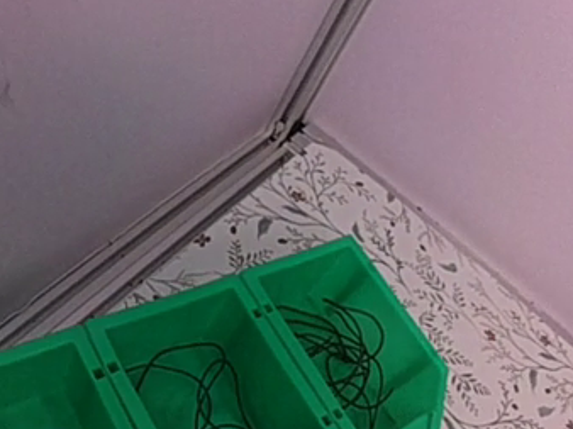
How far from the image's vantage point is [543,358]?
1.999 feet

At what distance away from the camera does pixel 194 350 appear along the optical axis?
43.9 cm

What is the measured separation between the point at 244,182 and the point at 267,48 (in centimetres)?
14.9

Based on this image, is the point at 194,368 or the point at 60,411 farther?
the point at 194,368

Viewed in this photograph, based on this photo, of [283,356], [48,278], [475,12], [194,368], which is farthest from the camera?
[475,12]

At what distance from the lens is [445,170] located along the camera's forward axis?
670mm

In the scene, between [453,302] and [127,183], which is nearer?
[127,183]

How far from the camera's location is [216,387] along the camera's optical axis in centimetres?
42.9

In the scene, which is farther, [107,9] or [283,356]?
[283,356]

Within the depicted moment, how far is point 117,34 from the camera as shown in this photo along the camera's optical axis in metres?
0.319

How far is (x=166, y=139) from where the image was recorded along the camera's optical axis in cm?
49.0

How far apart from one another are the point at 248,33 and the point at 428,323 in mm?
332

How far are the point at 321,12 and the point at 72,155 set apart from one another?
0.339 metres

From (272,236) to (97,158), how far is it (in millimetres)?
208

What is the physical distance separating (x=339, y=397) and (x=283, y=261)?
131 mm

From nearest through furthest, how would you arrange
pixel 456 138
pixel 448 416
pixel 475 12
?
pixel 448 416 < pixel 475 12 < pixel 456 138

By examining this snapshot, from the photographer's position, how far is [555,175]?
598 millimetres

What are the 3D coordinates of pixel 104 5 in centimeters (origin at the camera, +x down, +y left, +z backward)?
(-11.4, 9.8, -29.0)

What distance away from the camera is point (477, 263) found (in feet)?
2.178

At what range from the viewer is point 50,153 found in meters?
0.345

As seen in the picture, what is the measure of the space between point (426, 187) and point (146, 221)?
13.30 inches

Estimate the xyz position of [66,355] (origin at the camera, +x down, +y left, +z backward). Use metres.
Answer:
(0.088, 0.136, -0.334)

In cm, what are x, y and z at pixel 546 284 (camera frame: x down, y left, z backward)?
(8.5, -32.4, -66.8)
